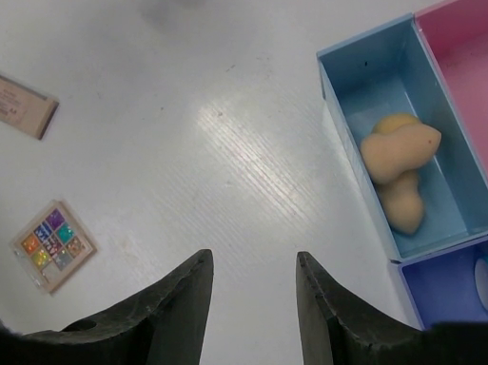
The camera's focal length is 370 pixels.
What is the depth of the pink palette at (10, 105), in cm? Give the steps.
Actual span ≈ 4.5 cm
Edge pixels: (3, 121), (21, 85)
Apparent span = √((21 − 3)² + (121 − 85)²) = 40 px
Depth = focal length × actual span ÷ apparent span = 370 × 4.5 ÷ 40 = 41.6 cm
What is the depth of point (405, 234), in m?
0.320
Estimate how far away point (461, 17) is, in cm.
28.6
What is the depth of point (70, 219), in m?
0.389
